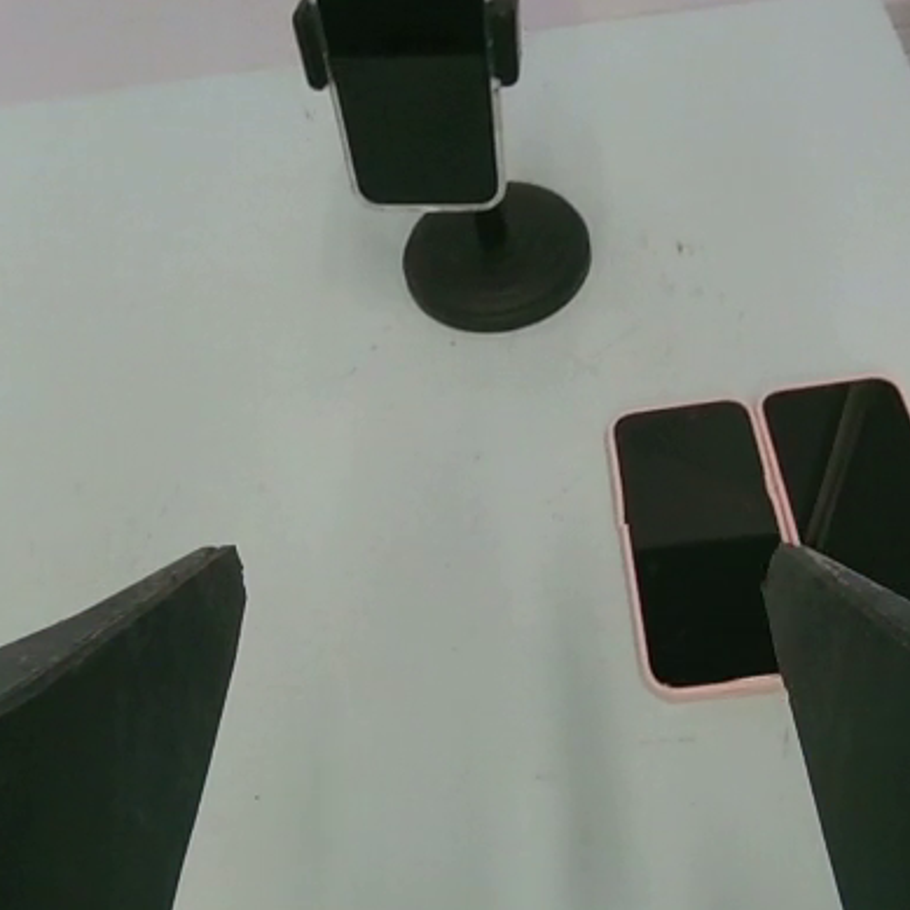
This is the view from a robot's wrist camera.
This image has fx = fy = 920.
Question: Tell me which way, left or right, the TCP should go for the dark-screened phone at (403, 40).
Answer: Going by the photo, left.

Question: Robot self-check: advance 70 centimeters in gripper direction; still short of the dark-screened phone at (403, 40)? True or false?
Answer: false

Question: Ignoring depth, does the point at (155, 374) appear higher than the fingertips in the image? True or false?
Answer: True.

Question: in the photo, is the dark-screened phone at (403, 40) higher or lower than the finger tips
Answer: The dark-screened phone at (403, 40) is higher in the photo.

